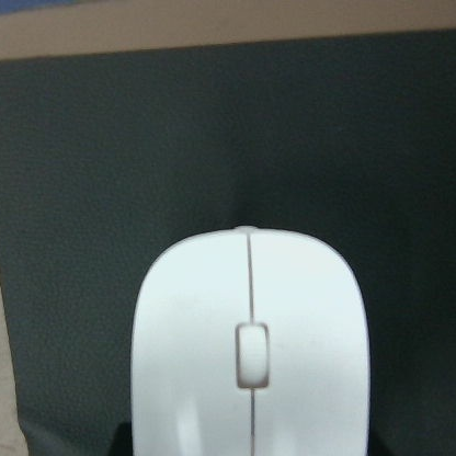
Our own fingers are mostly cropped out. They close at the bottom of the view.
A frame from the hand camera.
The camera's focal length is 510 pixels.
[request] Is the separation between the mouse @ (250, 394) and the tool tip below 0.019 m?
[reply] No
